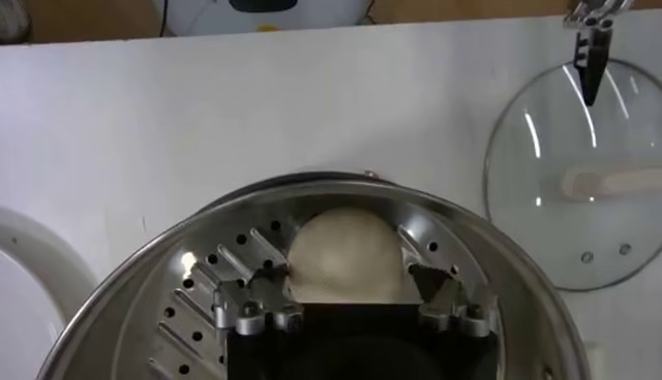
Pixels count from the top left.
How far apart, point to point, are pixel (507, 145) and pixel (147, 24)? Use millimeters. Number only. 966
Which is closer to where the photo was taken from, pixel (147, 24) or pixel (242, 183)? pixel (242, 183)
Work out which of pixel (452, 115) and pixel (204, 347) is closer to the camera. pixel (204, 347)
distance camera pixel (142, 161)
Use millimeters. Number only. 350
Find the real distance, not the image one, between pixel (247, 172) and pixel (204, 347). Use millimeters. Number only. 185
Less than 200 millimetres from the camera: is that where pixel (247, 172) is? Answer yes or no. No.
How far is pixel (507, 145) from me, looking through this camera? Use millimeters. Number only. 404
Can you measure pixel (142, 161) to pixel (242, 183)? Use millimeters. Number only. 104
